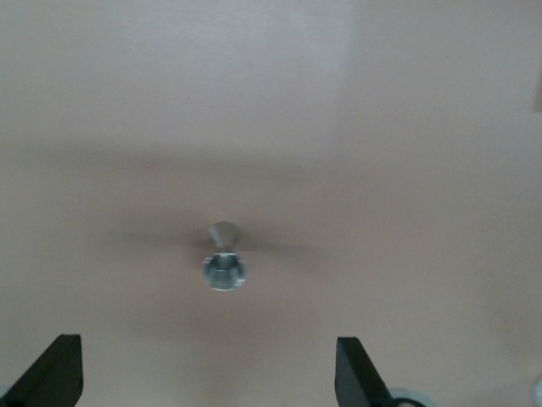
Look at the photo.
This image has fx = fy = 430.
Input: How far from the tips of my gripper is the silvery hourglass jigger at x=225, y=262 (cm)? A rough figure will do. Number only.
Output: 34
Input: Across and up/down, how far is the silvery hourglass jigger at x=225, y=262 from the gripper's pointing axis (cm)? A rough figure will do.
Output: left 1, down 6
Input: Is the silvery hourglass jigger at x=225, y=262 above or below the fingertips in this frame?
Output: above
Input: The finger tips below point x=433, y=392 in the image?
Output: no
